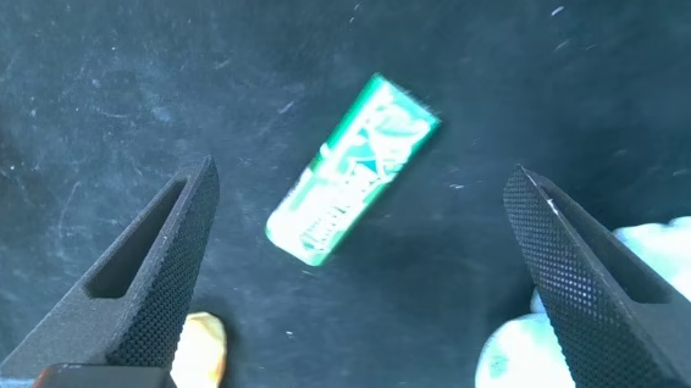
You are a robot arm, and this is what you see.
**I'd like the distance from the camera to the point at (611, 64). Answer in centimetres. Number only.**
15.5

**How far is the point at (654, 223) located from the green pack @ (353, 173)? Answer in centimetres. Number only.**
14.2

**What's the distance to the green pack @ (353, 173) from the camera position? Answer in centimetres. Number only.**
15.1

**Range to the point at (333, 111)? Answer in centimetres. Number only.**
16.1

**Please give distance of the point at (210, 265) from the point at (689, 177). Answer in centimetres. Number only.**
21.9

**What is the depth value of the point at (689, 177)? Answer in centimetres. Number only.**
17.4

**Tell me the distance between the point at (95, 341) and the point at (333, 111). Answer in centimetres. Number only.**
11.7

